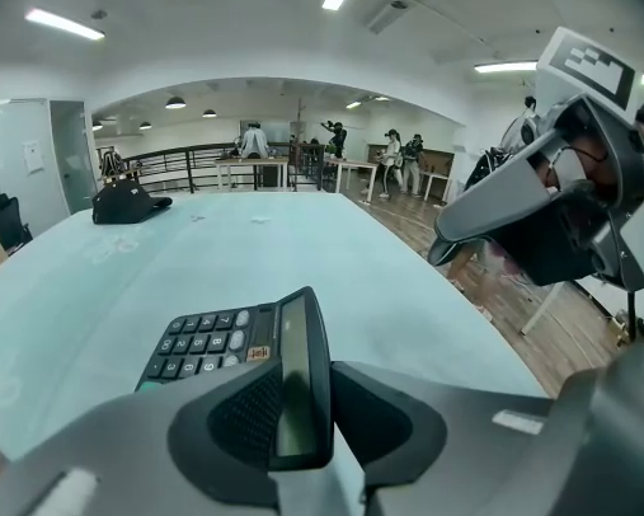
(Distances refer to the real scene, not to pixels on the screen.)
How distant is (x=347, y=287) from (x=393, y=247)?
0.568ft

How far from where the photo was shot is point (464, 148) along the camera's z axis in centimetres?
409.0

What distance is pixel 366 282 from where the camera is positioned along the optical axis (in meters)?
0.268

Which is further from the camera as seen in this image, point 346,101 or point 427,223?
point 346,101

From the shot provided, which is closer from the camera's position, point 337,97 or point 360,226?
point 360,226

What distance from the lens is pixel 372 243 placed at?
38.2 cm

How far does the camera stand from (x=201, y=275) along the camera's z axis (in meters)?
0.238

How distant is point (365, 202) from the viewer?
375.5 cm

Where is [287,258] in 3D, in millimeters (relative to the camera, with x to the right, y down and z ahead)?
(-54, 1, 300)

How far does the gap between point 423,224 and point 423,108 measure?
9.157 feet

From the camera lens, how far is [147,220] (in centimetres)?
38.5

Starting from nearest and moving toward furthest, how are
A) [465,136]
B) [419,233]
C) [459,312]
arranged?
1. [459,312]
2. [419,233]
3. [465,136]

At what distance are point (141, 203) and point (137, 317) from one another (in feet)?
1.429

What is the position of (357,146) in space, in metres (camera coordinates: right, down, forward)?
(1.134, -3.468, 5.545)

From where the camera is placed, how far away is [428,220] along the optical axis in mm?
3363

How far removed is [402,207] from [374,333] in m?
4.117

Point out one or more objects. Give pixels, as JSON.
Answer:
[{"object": "calculator", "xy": [206, 336]}, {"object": "black cap", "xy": [127, 200]}]

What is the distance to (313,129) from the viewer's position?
5.167m
